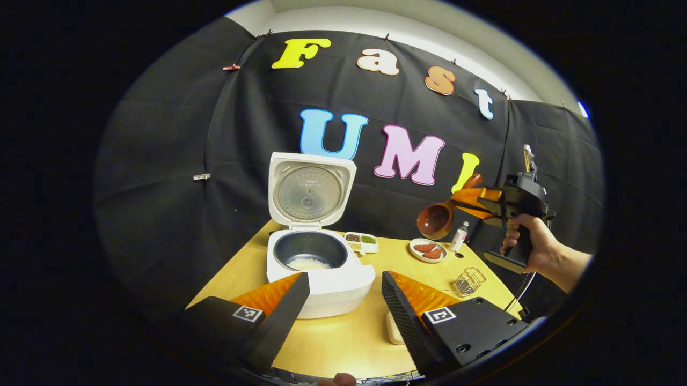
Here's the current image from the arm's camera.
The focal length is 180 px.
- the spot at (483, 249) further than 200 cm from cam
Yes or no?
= No.
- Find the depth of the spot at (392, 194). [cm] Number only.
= 87.2
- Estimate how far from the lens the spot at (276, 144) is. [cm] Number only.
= 76.6
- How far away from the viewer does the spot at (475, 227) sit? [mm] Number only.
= 994
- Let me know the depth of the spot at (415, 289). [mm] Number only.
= 102
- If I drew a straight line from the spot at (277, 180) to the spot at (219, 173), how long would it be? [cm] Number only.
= 59.0
